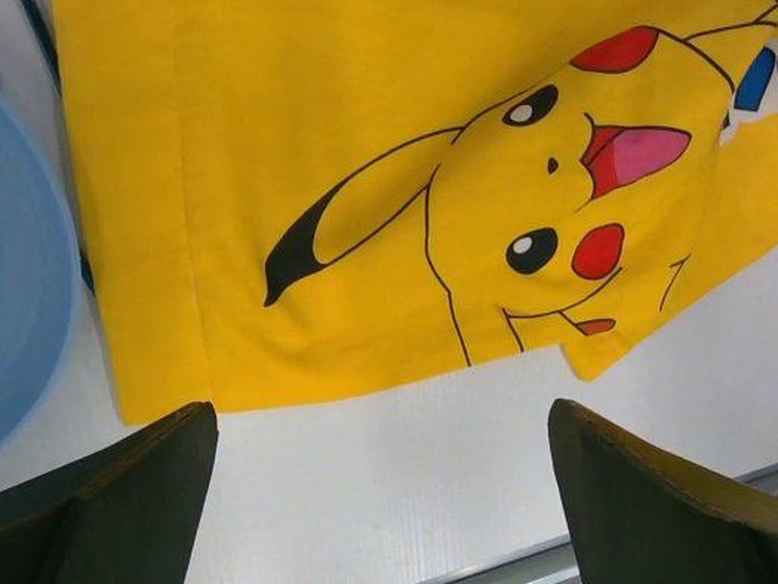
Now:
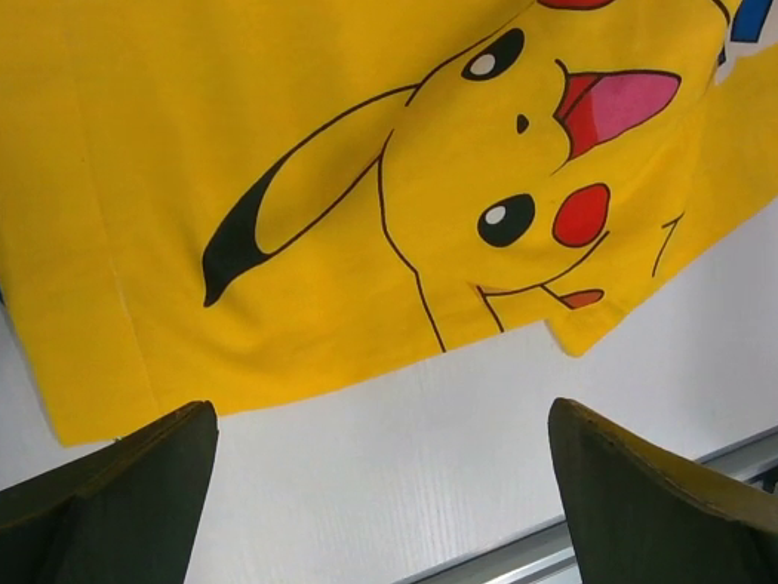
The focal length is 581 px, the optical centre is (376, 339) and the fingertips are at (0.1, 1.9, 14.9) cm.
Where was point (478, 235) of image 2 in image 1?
[506, 262]
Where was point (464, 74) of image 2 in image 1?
[504, 120]
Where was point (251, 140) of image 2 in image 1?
[318, 164]
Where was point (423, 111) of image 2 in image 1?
[466, 150]
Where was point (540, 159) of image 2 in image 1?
[565, 197]
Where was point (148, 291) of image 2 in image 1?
[217, 289]
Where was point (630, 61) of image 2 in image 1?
[648, 118]
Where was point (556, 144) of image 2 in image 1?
[581, 185]
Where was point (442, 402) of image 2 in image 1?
[464, 413]
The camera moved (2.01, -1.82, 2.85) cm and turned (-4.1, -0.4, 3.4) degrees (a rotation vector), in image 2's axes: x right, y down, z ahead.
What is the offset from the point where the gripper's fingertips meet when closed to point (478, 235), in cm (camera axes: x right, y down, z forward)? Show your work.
Same point in image 1: (506, 262)
Lens distortion: small
Without the rotation = (506, 262) rotated by (4.1, 0.4, -3.4) degrees = (506, 211)
Parallax in x = 506 - 478 = 28 px
Pixels from centre = 506 - 376 = 130 px
Depth = (focal length × move right - pixels from centre × move ahead) / parallax = (581 × 2.01 - 130 × 2.85) / 28 = (1167.81 - 370.5) / 28 = 797.31 / 28 = 28.5 cm
Right of the camera = (x - centre x) × depth / focal length = (478 - 376) × 28.5 / 581 = 5.0 cm
Down from the camera = (y - centre y) × depth / focal length = (235 - 339) × 28.5 / 581 = -5.1 cm
From the fingertips = (right, down, depth) - fingertips = (5.0, -5.1, 28.5) - (0.1, 1.9, 14.9) = (4.9, -7.0, 13.6) cm
Is that point where the fingertips would close? no
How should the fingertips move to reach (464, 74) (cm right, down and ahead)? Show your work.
Same point in image 1: (504, 120)
Lens distortion: small
Without the rotation = (504, 120) rotated by (4.1, 0.4, -3.4) degrees = (497, 63)
Parallax in x = 497 - 464 = 33 px
Pixels from centre = 497 - 376 = 121 px
Depth = (focal length × move right - pixels from centre × move ahead) / parallax = (581 × 2.01 - 121 × 2.85) / 33 = (1167.81 - 344.85) / 33 = 822.96 / 33 = 24.9 cm
Right of the camera = (x - centre x) × depth / focal length = (464 - 376) × 24.9 / 581 = 3.8 cm
Down from the camera = (y - centre y) × depth / focal length = (74 - 339) × 24.9 / 581 = -11.4 cm
From the fingertips = (right, down, depth) - fingertips = (3.8, -11.4, 24.9) - (0.1, 1.9, 14.9) = (3.7, -13.3, 10.0) cm
Is that point where the fingertips would close? no
